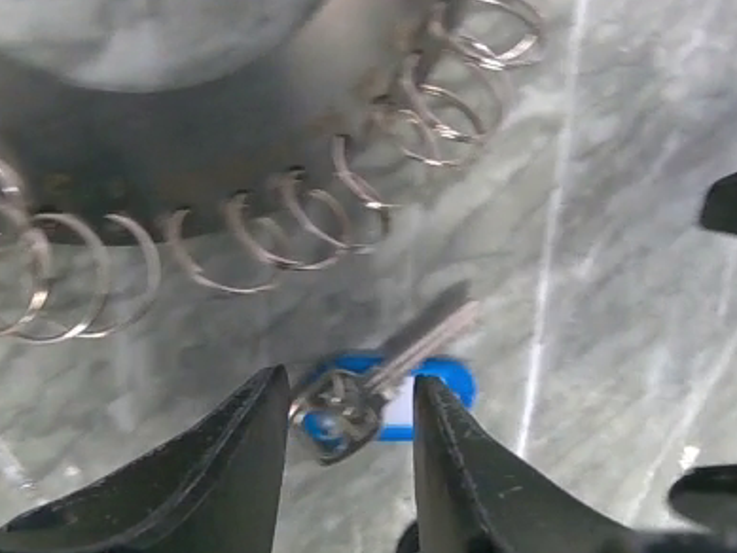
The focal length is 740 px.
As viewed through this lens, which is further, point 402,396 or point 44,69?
point 402,396

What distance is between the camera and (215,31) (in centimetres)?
13.3

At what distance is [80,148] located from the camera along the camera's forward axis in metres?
0.129

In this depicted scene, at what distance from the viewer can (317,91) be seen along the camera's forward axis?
0.146 metres

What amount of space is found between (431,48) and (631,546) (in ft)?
0.444

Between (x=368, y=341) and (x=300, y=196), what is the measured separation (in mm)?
40

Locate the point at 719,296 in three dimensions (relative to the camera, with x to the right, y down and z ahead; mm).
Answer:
(111, 6, 231)

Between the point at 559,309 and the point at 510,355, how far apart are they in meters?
0.018

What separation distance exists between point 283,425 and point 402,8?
0.276ft

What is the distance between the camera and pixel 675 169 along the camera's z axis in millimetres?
202

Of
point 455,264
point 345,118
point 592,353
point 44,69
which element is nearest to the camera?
point 44,69

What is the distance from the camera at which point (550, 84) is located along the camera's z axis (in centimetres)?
17.2

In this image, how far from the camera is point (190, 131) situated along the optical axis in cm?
13.7

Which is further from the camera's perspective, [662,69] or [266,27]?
[662,69]

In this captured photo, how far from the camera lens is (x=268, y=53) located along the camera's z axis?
13.9 centimetres

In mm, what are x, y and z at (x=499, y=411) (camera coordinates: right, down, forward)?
(36, 37, 202)

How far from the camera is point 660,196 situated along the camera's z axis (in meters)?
0.202

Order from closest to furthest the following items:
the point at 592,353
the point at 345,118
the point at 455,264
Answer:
the point at 345,118
the point at 455,264
the point at 592,353

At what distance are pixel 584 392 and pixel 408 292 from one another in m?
0.076

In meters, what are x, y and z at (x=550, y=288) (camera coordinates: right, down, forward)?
(0.048, 0.003, 0.195)

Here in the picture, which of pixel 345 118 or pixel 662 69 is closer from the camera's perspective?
pixel 345 118

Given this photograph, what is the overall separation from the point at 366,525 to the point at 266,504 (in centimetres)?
8.8

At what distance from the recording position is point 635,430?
0.235 meters
